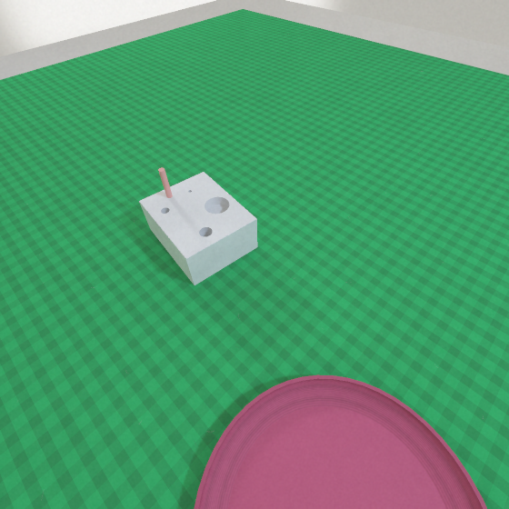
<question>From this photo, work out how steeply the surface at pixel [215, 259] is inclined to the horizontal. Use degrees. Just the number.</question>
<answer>90</answer>
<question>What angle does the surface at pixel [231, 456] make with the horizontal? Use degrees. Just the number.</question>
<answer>23</answer>
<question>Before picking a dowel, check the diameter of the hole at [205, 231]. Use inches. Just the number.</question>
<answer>0.6</answer>
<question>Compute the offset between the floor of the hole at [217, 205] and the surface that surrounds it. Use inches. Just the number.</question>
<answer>0.5</answer>
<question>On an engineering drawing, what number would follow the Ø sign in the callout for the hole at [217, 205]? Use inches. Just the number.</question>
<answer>1.1</answer>
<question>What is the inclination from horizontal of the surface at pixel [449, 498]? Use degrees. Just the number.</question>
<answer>19</answer>
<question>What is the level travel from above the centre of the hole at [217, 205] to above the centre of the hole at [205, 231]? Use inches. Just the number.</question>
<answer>1.7</answer>
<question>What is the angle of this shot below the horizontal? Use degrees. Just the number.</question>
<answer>51</answer>
